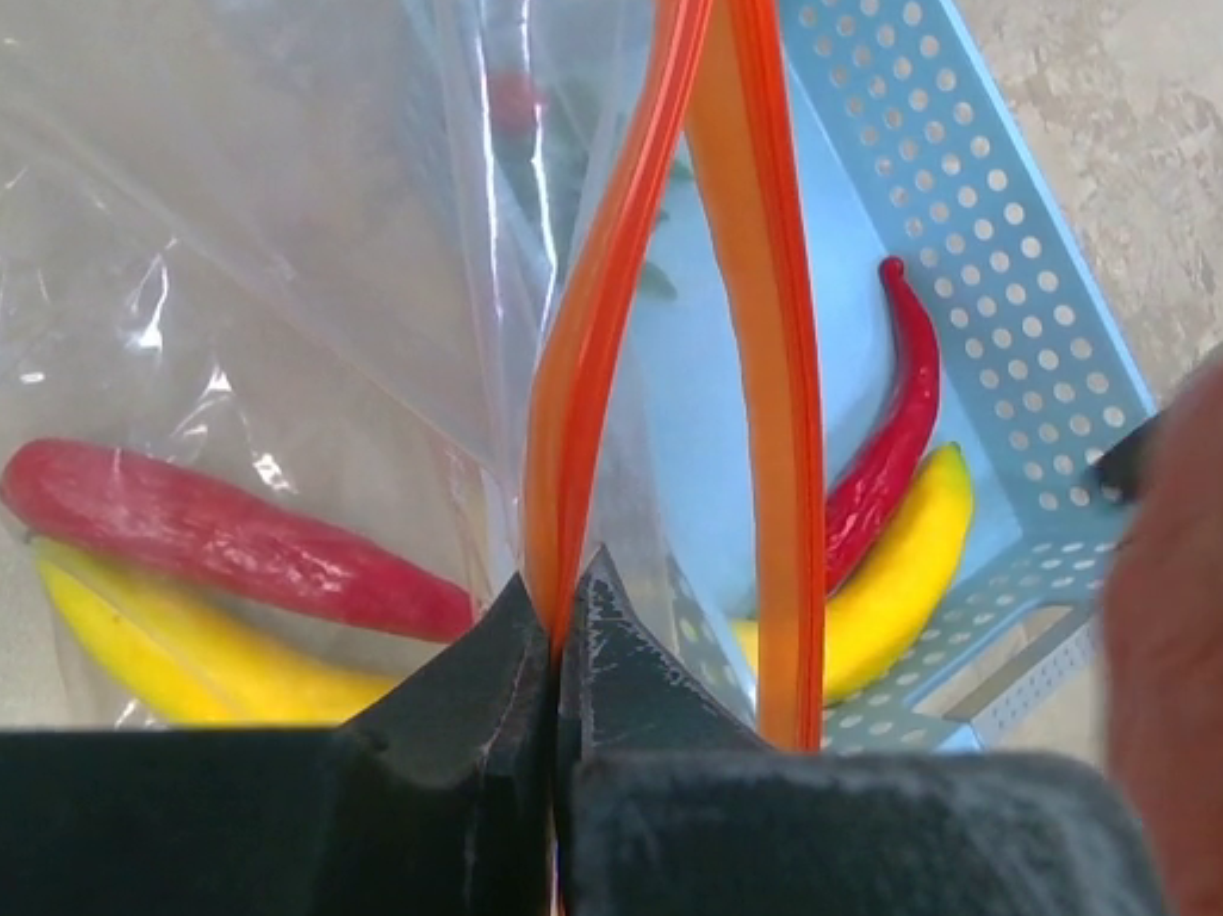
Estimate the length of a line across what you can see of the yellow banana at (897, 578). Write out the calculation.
Physical size ≈ 3.0 cm
Edges: (869, 559), (936, 605)
Size in pixels = √((936 − 869)² + (605 − 559)²) = 81 px
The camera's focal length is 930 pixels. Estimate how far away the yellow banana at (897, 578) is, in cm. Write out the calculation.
Depth = focal length × physical size / size in pixels = 930 × 3.0 / 81 = 34.4 cm
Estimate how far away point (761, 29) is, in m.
0.10
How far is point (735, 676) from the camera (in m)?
0.26
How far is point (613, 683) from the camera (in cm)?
8.8
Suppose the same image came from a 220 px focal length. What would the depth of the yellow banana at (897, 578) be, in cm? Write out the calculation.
Depth = focal length × physical size / size in pixels = 220 × 3.0 / 81 = 8.1 cm
